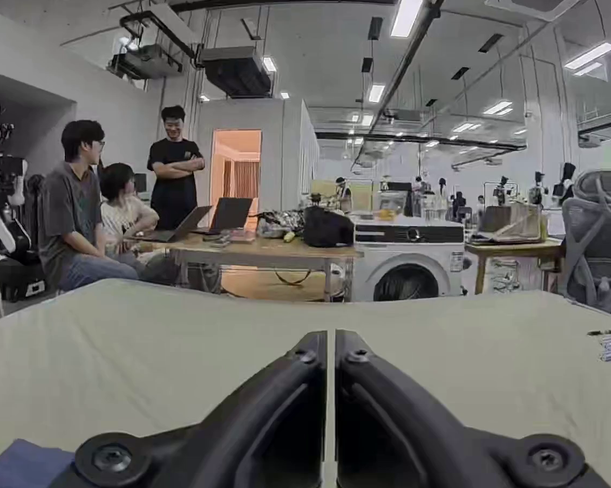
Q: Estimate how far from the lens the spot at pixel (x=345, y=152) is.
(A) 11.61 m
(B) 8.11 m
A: B
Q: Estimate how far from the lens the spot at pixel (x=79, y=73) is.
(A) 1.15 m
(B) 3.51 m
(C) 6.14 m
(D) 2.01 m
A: B
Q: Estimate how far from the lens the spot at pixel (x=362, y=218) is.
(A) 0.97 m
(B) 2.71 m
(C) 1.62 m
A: C
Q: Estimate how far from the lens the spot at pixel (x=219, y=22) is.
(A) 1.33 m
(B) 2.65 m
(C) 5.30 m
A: C
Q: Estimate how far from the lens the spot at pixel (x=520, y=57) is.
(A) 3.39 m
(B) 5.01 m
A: B
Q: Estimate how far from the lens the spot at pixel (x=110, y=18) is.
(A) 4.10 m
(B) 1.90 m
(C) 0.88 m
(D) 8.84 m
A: A
